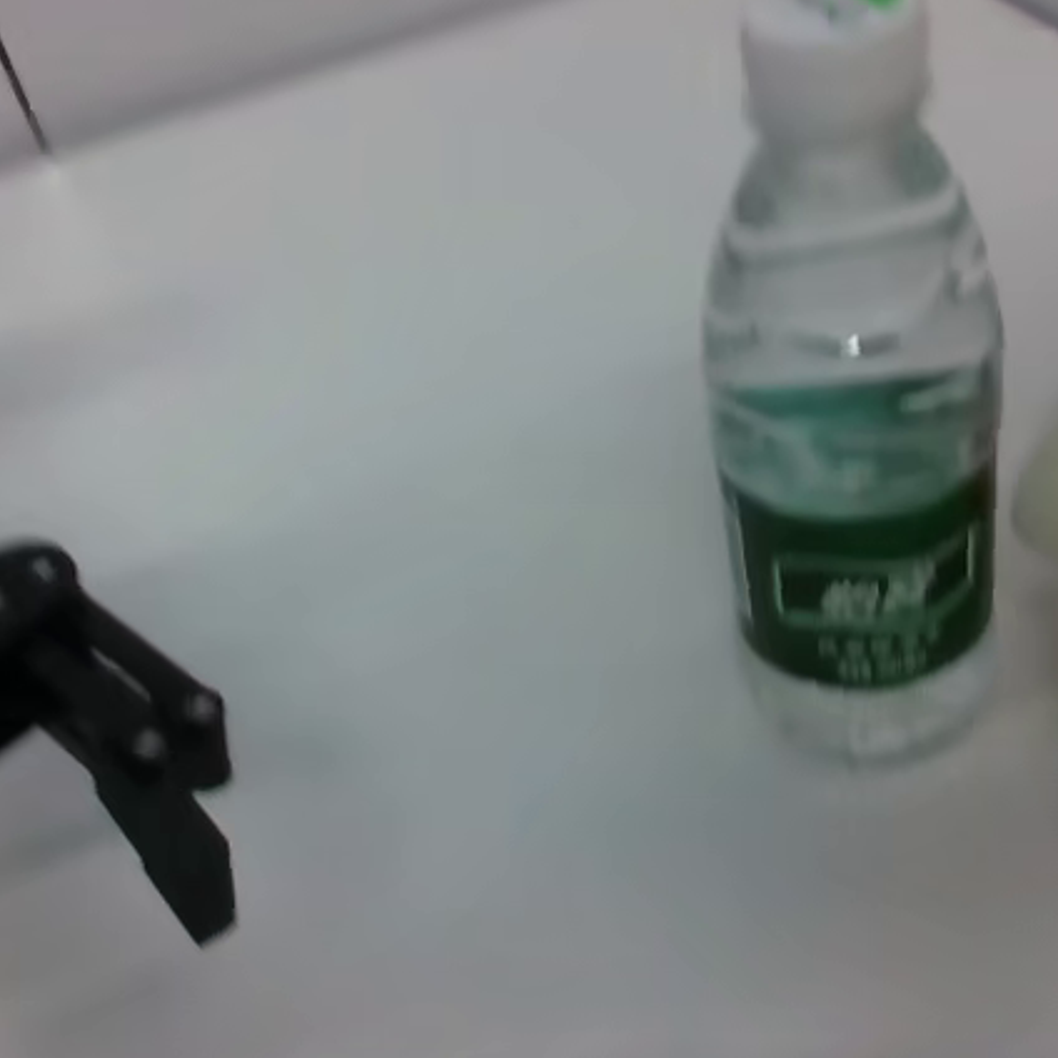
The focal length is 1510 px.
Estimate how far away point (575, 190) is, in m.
0.59
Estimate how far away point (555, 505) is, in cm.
44.8
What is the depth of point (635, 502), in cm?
44.2
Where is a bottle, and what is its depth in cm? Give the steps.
Pixel: (849, 313)
Opposite edges: (704, 364), (999, 364)
Size in the image = 999 - 704 = 295 px
Physical size ≈ 5.7 cm
Depth = focal length * physical size / size in the image = 1510 * 5.7 / 295 = 29.2 cm
